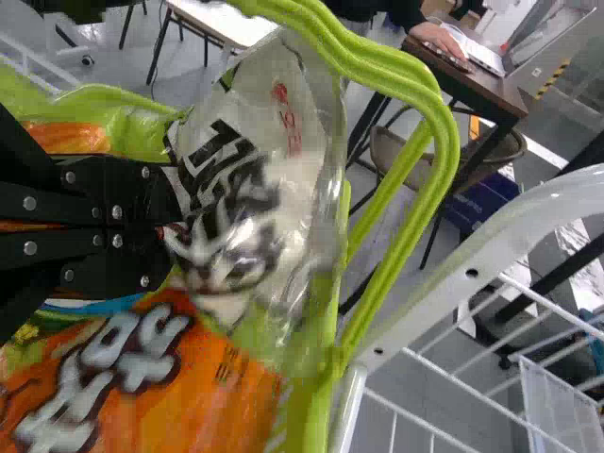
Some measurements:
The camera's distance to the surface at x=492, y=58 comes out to one hundred sixteen centimetres.
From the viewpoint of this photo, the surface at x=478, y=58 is one hundred seven centimetres away.
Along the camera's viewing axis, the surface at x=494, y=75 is one hundred five centimetres out.
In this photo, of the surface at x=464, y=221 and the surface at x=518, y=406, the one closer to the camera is the surface at x=518, y=406.
